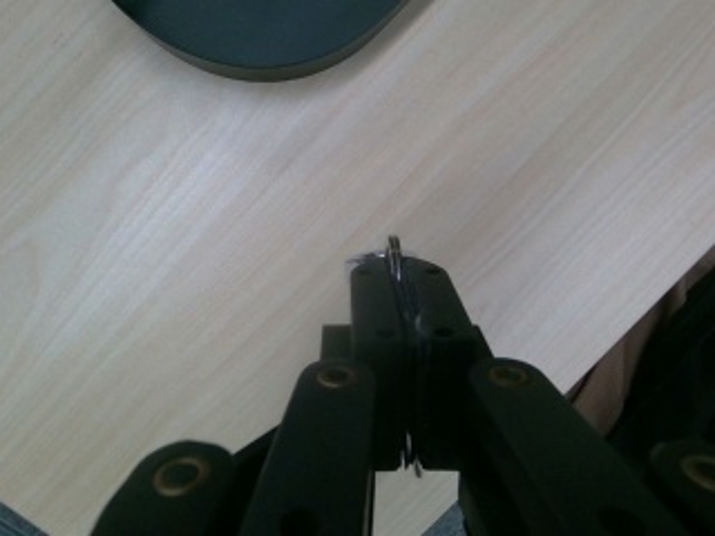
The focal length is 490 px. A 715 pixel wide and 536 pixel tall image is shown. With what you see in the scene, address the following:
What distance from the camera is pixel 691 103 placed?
9.78 inches

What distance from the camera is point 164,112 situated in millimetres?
219

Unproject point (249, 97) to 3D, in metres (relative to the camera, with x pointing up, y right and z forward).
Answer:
(0.079, -0.050, 0.223)

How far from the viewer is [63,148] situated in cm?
21.7

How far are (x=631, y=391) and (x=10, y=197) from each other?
0.400 meters

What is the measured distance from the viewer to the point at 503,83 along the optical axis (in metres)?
0.236

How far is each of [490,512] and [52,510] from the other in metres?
0.266

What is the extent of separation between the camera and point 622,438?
34.8 centimetres

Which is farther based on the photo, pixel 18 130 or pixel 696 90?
pixel 696 90

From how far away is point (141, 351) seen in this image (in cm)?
23.6

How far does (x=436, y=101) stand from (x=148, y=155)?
0.452ft

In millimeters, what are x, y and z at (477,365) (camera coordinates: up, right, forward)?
(-15, 19, 77)

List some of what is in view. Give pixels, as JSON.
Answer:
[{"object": "small key ring", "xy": [394, 255]}]

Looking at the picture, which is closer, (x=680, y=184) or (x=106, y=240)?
(x=106, y=240)

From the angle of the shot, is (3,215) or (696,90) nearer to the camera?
(3,215)

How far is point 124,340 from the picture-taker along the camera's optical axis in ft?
0.768

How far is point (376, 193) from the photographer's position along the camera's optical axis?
0.777 ft

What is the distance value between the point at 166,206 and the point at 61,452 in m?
0.136
